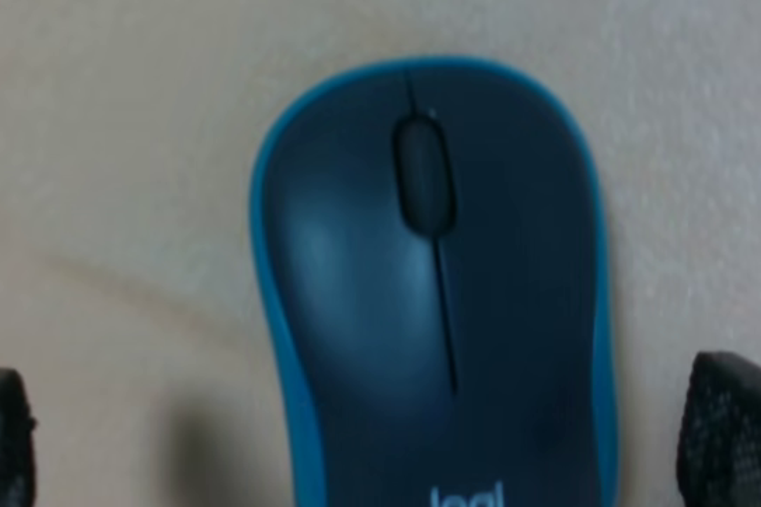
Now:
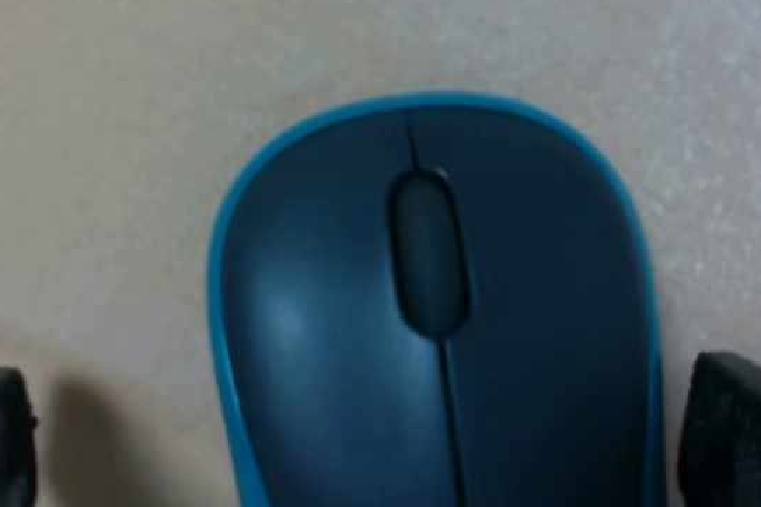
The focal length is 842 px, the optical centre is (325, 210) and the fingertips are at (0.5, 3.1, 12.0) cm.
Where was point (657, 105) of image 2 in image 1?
[607, 66]
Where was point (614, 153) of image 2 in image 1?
[573, 105]
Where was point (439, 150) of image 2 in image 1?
[432, 97]
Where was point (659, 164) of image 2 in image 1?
[609, 114]
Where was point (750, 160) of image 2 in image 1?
[683, 108]
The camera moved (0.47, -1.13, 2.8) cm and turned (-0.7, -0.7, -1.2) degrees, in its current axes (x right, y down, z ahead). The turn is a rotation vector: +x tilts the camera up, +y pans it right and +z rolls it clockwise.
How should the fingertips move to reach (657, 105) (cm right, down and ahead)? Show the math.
Match in image 1: (607, 66)
Lens distortion: small
With the camera's turn undone = (607, 66) rotated by (0.7, 0.7, 1.2) degrees = (622, 61)
Disparity in y = 61 - 105 = -44 px
Pixels from centre = 61 - 210 = -149 px
Depth = (focal length * move down - pixels from centre * move ahead) / disparity = (842 * (-1.13) - (-149) * 2.8) / (-44) = (-951.46 - (-417.2)) / (-44) = -534.26 / (-44) = 12.1 cm
Right of the camera = (x - centre x) * depth / focal length = (657 - 325) * 12.1 / 842 = 4.8 cm
Down from the camera = (y - centre y) * depth / focal length = (105 - 210) * 12.1 / 842 = -1.5 cm
From the fingertips = (right, down, depth) - fingertips = (4.8, -1.5, 12.1) - (0.5, 3.1, 12.0) = (4.3, -4.6, 0.1) cm
Would the fingertips close on that exact spot? no
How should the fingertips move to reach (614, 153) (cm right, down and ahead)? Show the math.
Match in image 1: (573, 105)
Lens distortion: small
With the camera's turn undone = (573, 105) rotated by (0.7, 0.7, 1.2) degrees = (587, 99)
Disparity in y = 99 - 153 = -54 px
Pixels from centre = 99 - 210 = -111 px
Depth = (focal length * move down - pixels from centre * move ahead) / disparity = (842 * (-1.13) - (-111) * 2.8) / (-54) = (-951.46 - (-310.8)) / (-54) = -640.66 / (-54) = 11.9 cm
Right of the camera = (x - centre x) * depth / focal length = (614 - 325) * 11.9 / 842 = 4.1 cm
Down from the camera = (y - centre y) * depth / focal length = (153 - 210) * 11.9 / 842 = -0.8 cm
From the fingertips = (right, down, depth) - fingertips = (4.1, -0.8, 11.9) - (0.5, 3.1, 12.0) = (3.6, -3.9, -0.1) cm
Would the fingertips close on that exact spot? no
